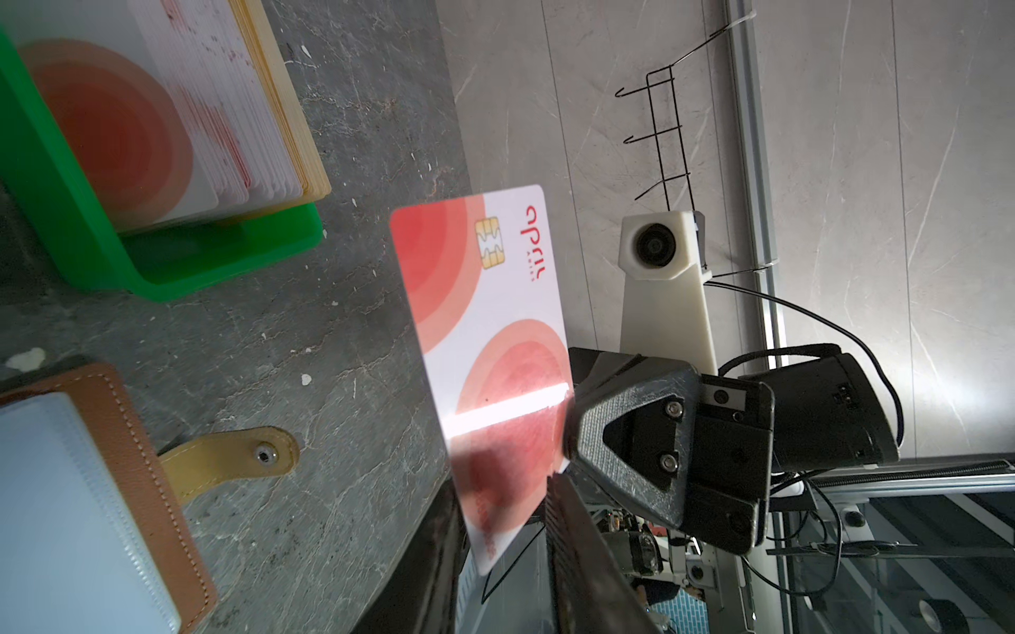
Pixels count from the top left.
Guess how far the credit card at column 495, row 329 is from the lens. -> Its depth is about 91 mm.
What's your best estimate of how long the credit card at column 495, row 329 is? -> Around 84 mm, longest side.
